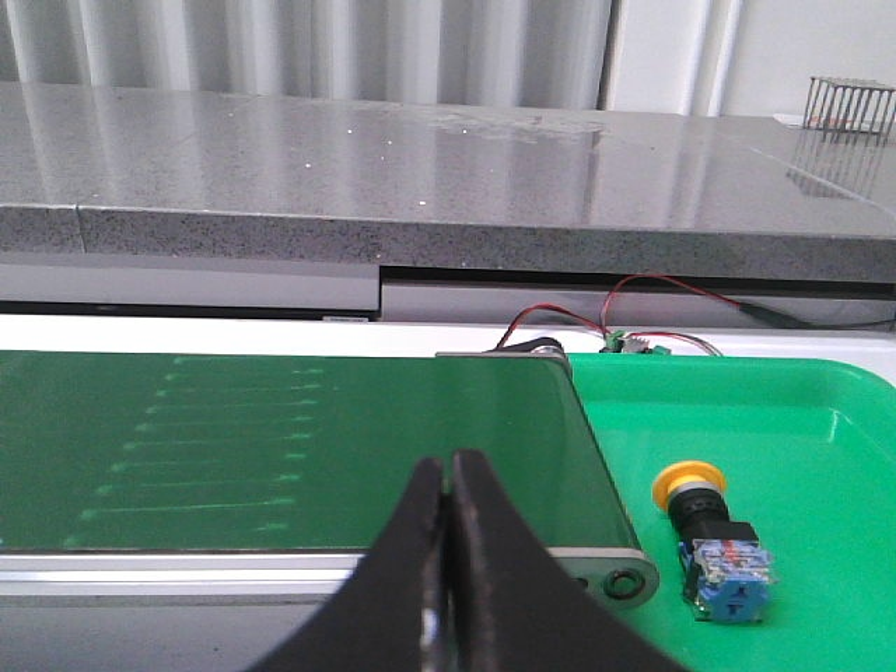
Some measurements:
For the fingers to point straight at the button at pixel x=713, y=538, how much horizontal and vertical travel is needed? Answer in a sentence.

Adjust 4.8 inches right and 5.5 inches down.

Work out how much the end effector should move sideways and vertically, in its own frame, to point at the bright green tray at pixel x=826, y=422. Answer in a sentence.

Move the gripper 10.0 inches right and 6.3 inches down.

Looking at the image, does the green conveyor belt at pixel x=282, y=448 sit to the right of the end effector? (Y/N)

N.

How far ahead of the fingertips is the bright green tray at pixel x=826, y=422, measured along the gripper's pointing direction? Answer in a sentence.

That'd be 12.7 inches.

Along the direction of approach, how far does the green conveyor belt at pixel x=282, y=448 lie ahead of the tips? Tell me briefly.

Roughly 6.9 inches ahead of the tips.

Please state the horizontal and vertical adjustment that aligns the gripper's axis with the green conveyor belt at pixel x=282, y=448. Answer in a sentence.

Go 3.1 inches left and 3.7 inches down.

